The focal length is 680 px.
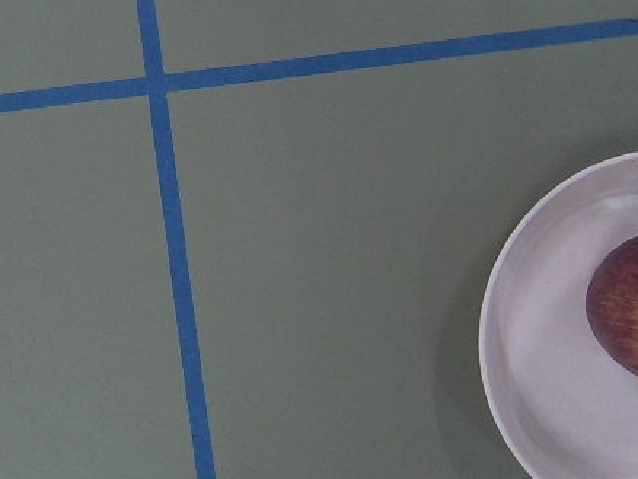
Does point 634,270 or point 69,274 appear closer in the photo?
point 634,270

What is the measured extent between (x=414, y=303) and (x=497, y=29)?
0.158m

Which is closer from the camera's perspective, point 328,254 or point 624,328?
point 624,328

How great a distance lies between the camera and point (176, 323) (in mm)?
367

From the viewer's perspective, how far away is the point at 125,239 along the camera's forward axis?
0.364 m

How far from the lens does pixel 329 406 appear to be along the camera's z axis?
37.4cm

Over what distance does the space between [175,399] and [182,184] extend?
117mm

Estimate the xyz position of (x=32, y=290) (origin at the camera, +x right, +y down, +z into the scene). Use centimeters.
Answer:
(-15.5, 2.8, 36.1)

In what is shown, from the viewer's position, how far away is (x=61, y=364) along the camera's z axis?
1.193 feet

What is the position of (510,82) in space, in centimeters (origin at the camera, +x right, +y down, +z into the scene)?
(10.6, -8.7, 37.5)

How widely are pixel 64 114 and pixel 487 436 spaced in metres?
0.290

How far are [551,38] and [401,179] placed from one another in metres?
0.115

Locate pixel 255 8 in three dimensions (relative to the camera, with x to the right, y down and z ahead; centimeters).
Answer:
(-3.5, -12.7, 36.5)

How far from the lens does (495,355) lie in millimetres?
365

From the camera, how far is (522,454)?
0.352 meters

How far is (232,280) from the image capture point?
0.368 metres

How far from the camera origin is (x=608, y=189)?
0.366m

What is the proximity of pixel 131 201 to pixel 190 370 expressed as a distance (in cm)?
9.7

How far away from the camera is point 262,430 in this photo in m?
0.372

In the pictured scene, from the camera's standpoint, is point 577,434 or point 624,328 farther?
point 577,434

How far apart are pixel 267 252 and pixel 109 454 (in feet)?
0.456
